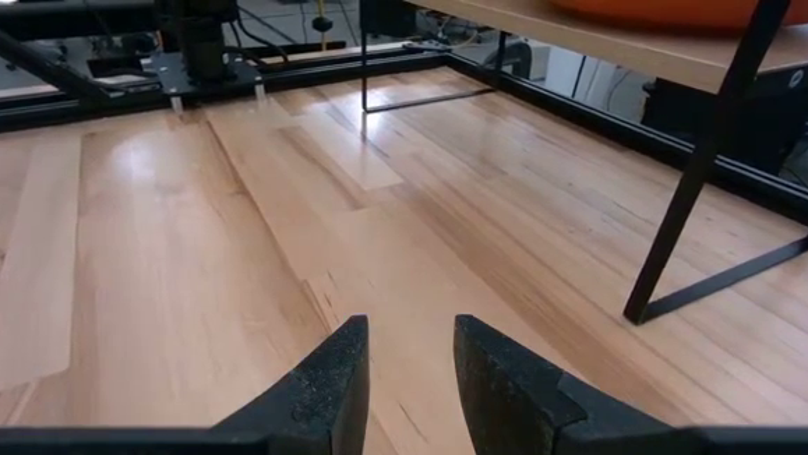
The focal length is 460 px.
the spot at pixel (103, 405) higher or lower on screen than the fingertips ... lower
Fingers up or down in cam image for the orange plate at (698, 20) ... up
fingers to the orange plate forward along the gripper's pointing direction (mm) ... 177
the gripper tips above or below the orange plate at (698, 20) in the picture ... below
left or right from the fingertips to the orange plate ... right
